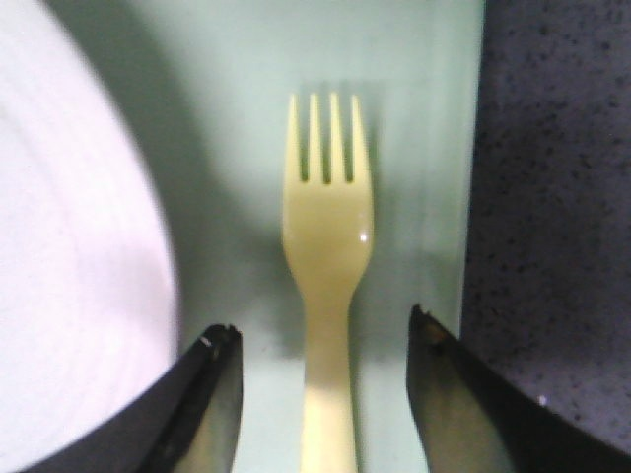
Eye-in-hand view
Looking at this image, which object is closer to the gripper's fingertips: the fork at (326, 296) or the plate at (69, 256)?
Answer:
fork
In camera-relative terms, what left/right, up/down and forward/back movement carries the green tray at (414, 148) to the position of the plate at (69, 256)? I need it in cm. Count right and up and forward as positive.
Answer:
(-10.0, -3.0, +1.3)
